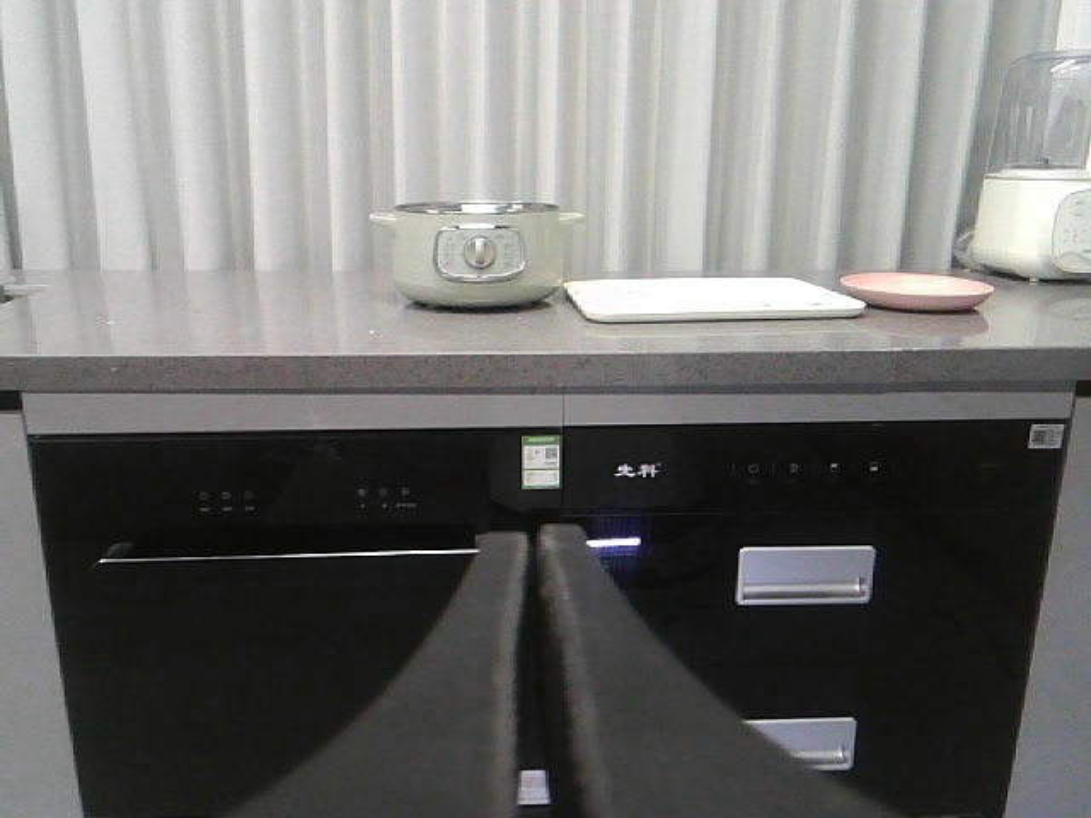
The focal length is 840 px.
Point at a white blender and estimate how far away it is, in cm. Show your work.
Position in the image: (1032, 230)
Opposite edges: (1030, 55), (1030, 278)
Size in the image = 278 − 55 = 223 px
Actual size ≈ 37.1 cm
Distance from the camera = focal length × actual size ÷ size in the image = 840 × 37.1 ÷ 223 = 139.7 cm
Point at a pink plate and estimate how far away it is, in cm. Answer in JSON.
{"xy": [904, 290], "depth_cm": 118.7}
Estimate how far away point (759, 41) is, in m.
1.450
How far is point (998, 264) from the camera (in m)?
1.430
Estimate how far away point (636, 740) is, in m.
0.068
